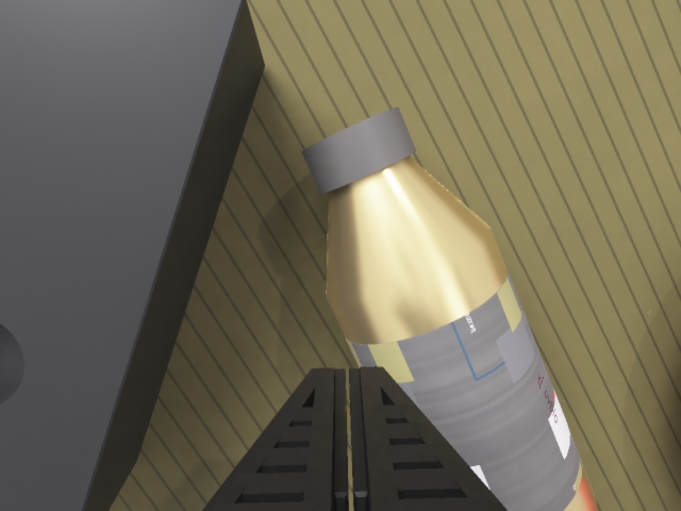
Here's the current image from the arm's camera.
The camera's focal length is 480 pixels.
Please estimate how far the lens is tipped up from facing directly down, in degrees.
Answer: 10
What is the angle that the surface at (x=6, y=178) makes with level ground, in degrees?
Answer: 0
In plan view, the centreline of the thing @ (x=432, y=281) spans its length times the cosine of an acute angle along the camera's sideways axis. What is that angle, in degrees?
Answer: 66
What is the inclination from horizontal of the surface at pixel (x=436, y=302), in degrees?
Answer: 2
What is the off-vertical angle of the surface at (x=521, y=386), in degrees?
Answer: 62
